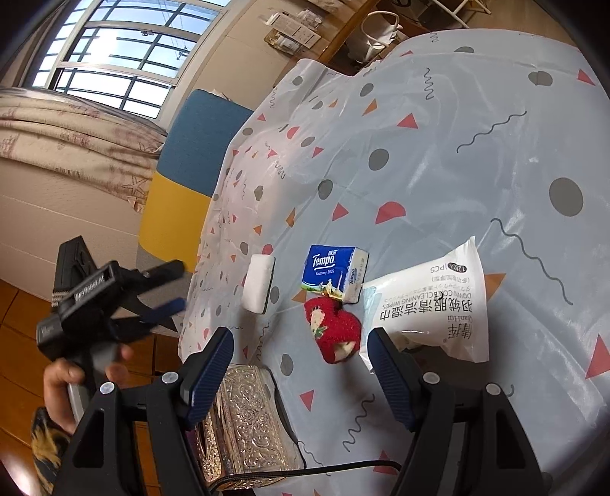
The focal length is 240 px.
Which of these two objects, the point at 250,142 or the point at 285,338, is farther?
the point at 250,142

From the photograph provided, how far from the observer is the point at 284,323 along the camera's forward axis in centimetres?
33.7

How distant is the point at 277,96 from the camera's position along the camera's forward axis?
53.6 centimetres

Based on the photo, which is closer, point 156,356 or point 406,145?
point 406,145

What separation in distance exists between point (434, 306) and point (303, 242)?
234mm

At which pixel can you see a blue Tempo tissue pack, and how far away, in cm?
(335,273), 23.4 cm

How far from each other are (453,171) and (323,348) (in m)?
0.200

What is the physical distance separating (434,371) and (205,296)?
73.1cm

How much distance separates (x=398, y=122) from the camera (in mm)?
232

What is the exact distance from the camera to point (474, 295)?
0.411 ft

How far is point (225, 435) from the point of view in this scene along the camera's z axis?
20.5 cm

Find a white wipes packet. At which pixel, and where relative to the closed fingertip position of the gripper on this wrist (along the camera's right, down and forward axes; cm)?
[434,301], offset (8.9, -1.3, 0.7)

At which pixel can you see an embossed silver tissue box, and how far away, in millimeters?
[247, 424], 228 millimeters

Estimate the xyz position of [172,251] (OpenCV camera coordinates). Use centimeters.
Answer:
(-59.9, -7.0, 98.2)

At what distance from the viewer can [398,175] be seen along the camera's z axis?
0.222 meters

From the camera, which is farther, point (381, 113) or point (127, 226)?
point (127, 226)

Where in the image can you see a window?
(113, 57)

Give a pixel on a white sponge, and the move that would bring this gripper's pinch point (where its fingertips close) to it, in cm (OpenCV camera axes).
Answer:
(260,283), offset (-7.1, -0.6, 28.2)

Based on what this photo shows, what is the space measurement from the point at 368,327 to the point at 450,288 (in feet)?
0.224

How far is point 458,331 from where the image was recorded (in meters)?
0.119

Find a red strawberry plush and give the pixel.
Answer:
[333,329]

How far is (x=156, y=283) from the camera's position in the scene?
0.209 meters

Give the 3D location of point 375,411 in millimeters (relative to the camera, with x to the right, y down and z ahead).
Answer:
(68, 131, 174)
